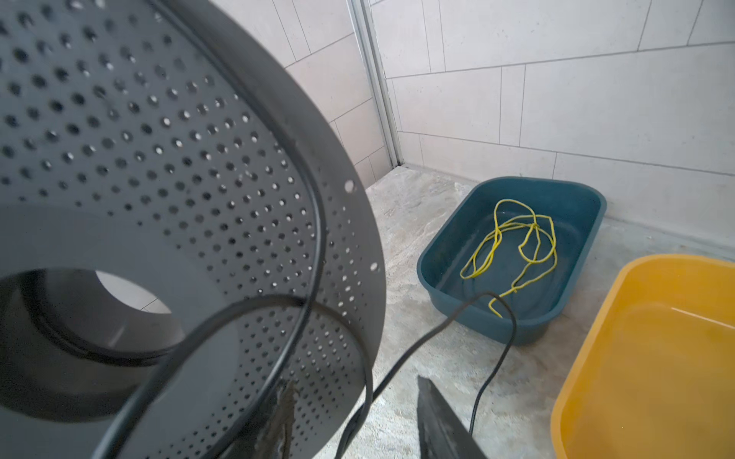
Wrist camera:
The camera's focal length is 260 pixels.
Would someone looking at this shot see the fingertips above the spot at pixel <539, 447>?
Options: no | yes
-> yes
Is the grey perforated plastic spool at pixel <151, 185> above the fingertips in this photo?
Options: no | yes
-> yes
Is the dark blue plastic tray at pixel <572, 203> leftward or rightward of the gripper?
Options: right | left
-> right
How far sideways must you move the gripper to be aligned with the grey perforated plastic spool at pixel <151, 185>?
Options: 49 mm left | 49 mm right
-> 49 mm left
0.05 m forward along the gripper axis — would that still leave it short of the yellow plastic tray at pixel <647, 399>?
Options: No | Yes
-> Yes
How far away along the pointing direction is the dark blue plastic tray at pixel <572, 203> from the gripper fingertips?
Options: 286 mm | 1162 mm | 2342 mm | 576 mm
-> 286 mm
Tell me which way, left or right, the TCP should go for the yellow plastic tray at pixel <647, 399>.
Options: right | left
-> right
